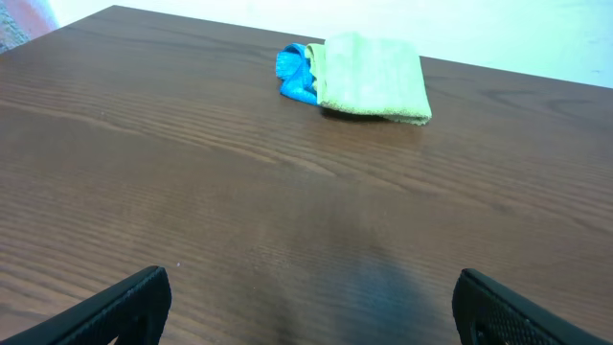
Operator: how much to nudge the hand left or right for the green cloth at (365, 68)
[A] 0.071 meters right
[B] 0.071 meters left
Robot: A
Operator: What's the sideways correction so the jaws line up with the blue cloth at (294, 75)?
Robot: 0.020 meters left
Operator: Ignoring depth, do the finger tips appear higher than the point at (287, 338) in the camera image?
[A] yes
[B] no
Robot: A
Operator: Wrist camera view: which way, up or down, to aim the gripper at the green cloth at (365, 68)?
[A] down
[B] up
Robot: B
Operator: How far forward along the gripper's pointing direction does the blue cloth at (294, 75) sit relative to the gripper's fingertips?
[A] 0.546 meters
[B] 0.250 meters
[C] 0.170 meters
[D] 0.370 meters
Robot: D
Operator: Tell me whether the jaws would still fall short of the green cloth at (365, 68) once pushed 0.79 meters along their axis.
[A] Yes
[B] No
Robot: B
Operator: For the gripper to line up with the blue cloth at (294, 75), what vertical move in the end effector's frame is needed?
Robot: 0.005 meters up
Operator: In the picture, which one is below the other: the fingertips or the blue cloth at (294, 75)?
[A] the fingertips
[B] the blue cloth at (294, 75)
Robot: A
